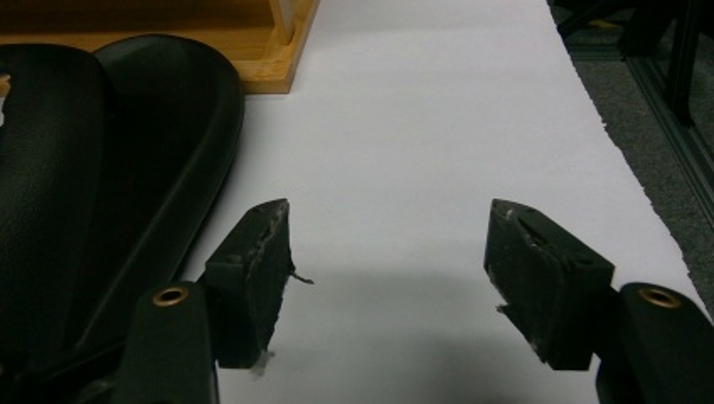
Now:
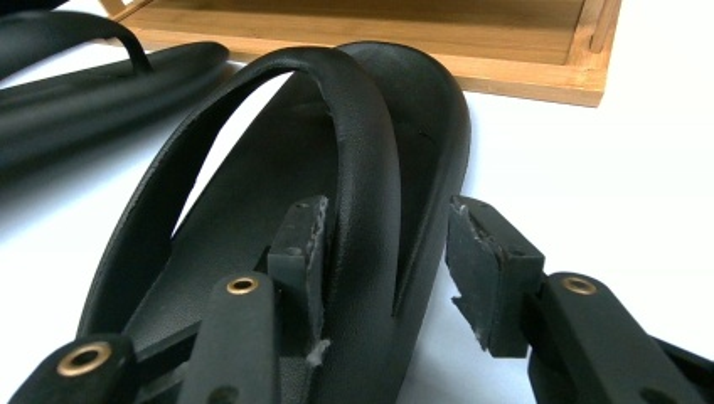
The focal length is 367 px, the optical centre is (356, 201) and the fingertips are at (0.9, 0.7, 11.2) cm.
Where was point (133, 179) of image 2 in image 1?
out of view
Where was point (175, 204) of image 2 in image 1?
out of view
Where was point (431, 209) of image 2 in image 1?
[68, 237]
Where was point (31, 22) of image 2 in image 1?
out of view
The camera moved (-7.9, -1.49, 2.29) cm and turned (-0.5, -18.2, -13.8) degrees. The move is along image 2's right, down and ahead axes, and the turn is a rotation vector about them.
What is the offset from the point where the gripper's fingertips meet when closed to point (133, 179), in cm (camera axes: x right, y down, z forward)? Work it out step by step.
Same point in image 1: out of view, so can't triangulate
Depth ≈ 22.1 cm
Right of the camera = (x - centre x) · depth / focal length = (133 - 356) · 22.1 / 367 = -13.4 cm
Down from the camera = (y - centre y) · depth / focal length = (179 - 201) · 22.1 / 367 = -1.3 cm
Offset = (right, down, depth) - fingertips = (-13.4, -1.3, 22.1) - (0.9, 0.7, 11.2) = (-14.3, -2.0, 10.9) cm
If I closed now, would that point be between the fingertips? no
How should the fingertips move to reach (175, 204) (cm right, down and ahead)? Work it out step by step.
Same point in image 1: out of view, so can't triangulate
Depth ≈ 15.9 cm
Right of the camera = (x - centre x) · depth / focal length = (175 - 356) · 15.9 / 367 = -7.8 cm
Down from the camera = (y - centre y) · depth / focal length = (204 - 201) · 15.9 / 367 = 0.1 cm
Offset = (right, down, depth) - fingertips = (-7.8, 0.1, 15.9) - (0.9, 0.7, 11.2) = (-8.7, -0.6, 4.7) cm
If I closed now, would that point be between the fingertips? no
